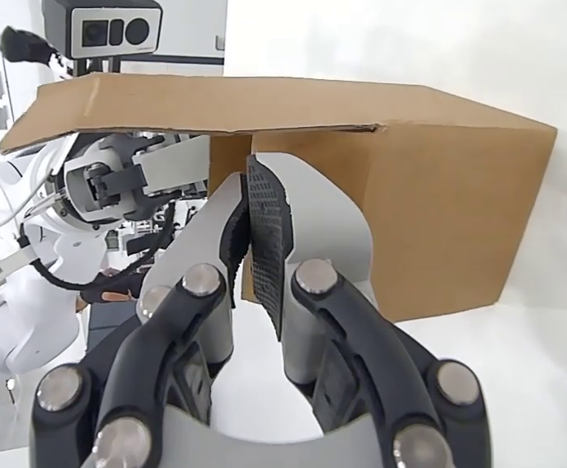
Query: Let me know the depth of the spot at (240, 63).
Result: 503 mm
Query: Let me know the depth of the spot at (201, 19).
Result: 789 mm
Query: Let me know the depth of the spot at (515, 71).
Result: 139 mm
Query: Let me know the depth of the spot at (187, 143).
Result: 190 mm
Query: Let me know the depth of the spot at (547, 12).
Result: 124 mm
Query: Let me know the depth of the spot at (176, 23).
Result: 780 mm
